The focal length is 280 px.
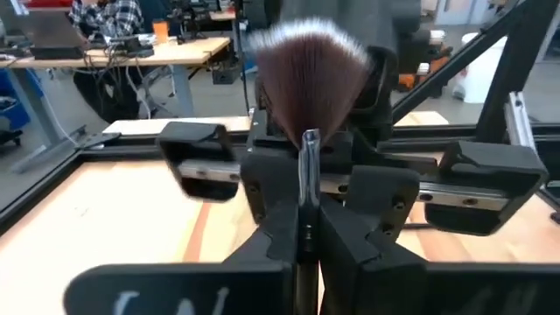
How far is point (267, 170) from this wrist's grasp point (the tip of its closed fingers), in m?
0.033

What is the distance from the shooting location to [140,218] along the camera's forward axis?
375 mm

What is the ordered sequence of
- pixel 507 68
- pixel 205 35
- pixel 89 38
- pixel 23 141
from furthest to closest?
1. pixel 23 141
2. pixel 205 35
3. pixel 89 38
4. pixel 507 68

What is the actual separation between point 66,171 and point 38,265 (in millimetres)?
199

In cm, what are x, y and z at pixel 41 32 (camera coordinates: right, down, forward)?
(-145.3, -76.7, 169.3)

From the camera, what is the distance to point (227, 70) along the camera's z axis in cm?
185.8

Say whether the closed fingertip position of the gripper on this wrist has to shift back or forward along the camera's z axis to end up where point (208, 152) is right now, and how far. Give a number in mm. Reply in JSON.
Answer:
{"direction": "forward", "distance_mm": 51}

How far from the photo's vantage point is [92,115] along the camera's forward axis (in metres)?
2.692

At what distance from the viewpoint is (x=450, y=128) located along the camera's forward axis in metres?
0.519

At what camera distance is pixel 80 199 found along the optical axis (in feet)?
1.352

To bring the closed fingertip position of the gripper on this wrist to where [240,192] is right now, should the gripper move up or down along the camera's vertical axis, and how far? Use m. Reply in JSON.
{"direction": "down", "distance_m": 0.029}

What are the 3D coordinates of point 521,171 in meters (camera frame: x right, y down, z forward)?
(0.106, 0.005, 0.124)

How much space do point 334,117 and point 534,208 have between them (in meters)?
0.413

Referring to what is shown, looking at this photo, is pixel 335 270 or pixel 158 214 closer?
pixel 335 270

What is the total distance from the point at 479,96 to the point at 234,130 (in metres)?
3.152

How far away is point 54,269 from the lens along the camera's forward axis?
0.308 metres

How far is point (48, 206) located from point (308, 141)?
0.462 meters

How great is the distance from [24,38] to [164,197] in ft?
7.063

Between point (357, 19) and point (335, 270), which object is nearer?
point (335, 270)

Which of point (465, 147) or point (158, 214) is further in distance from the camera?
point (158, 214)

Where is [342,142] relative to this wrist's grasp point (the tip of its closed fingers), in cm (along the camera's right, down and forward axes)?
(1.9, -2.8, 2.7)

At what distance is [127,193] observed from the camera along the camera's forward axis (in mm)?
421

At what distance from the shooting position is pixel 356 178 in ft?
0.429

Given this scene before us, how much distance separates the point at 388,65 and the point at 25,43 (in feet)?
7.870

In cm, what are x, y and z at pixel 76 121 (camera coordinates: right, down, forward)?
(-184.8, -34.8, 251.8)

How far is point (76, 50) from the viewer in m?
1.576

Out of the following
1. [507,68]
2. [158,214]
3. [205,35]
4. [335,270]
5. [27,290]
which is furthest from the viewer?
[205,35]
